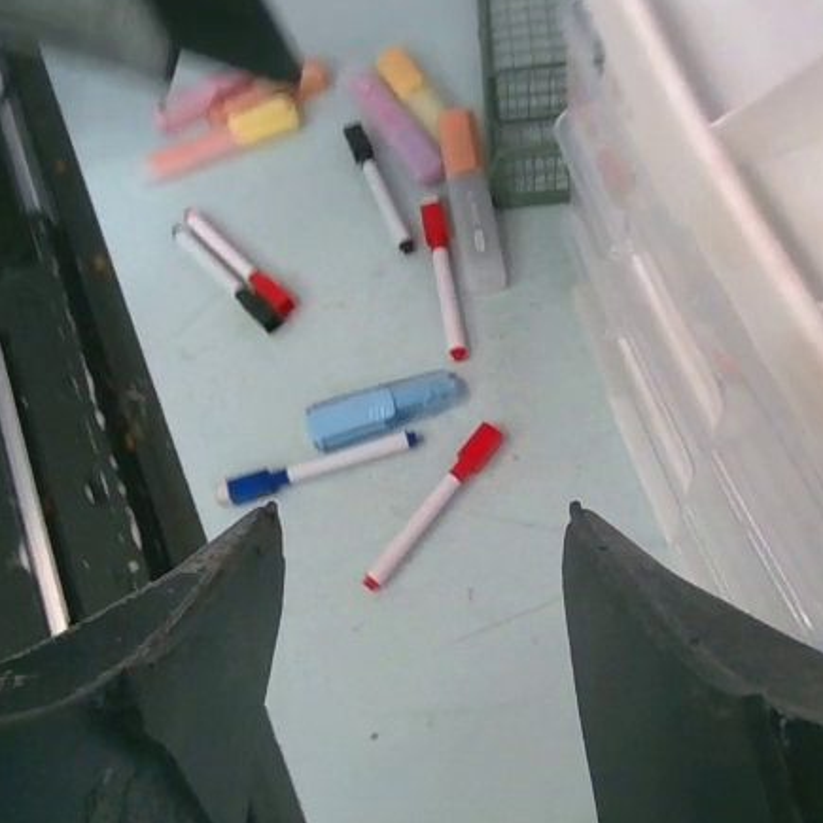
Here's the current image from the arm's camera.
1. To crop the red-capped marker @ (481, 443) out of the photo while keeping the black cap @ (360, 140), which edge should you trim from: bottom or top?
Bottom.
2. If the camera were rotated 180 degrees about its viewing axis, would the black cap @ (360, 140) appear to the left of the gripper?
No.
3. Sideways bump of the black cap @ (360, 140) with the gripper: leading edge is right or left, camera view?
Left.
4. Coming at the blue-capped marker @ (286, 475) from the side opposite the red-capped marker @ (481, 443): is that the left or right in the camera image?
Left.
